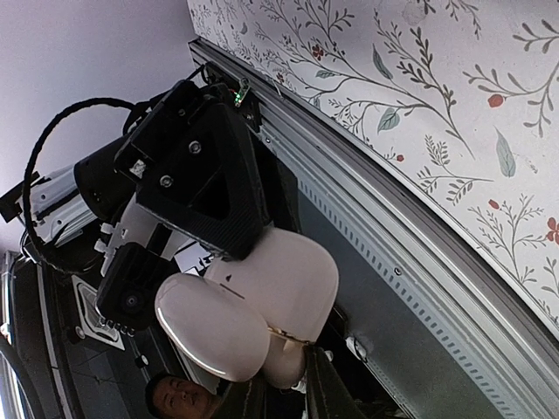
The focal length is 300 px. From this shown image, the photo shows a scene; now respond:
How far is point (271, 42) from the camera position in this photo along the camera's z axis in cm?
30.4

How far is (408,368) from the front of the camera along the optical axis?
16.60 inches

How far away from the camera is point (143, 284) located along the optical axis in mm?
160

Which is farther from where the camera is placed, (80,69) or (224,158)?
(80,69)

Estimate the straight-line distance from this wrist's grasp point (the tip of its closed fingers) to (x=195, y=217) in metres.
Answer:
0.063

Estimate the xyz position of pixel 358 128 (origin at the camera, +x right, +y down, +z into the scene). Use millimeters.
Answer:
(71, -72, 258)

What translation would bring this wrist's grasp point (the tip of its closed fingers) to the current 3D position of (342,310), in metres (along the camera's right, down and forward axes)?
(0.130, 0.164, 0.504)

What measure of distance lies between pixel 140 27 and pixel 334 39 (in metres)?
0.502

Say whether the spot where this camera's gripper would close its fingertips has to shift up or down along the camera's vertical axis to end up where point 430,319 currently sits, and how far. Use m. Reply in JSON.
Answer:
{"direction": "down", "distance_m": 0.076}

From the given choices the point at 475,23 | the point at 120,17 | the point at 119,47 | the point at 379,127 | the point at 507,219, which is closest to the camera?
the point at 475,23

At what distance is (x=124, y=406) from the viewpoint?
10.121 ft

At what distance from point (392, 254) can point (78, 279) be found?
14.693 ft

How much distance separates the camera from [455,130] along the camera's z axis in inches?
6.50

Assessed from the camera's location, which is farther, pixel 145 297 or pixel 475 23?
pixel 145 297

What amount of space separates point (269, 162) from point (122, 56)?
59.4 cm

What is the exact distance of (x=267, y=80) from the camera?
0.378 meters

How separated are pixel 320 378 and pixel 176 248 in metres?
0.138

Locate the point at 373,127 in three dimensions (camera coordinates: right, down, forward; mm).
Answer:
(79, -68, 239)

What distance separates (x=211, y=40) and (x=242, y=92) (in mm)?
127

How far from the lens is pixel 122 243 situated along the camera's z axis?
0.550 feet

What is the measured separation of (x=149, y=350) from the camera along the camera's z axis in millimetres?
4083

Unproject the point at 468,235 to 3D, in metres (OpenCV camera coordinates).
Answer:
(0.146, 0.021, 0.200)

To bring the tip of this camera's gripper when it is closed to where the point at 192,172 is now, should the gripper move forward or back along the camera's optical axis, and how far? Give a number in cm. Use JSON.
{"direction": "forward", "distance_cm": 4.1}

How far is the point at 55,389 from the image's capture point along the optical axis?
1824mm

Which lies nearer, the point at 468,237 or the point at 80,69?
the point at 468,237

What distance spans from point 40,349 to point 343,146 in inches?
127.83

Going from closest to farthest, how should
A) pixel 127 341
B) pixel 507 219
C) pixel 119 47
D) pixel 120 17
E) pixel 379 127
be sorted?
1. pixel 507 219
2. pixel 379 127
3. pixel 120 17
4. pixel 119 47
5. pixel 127 341
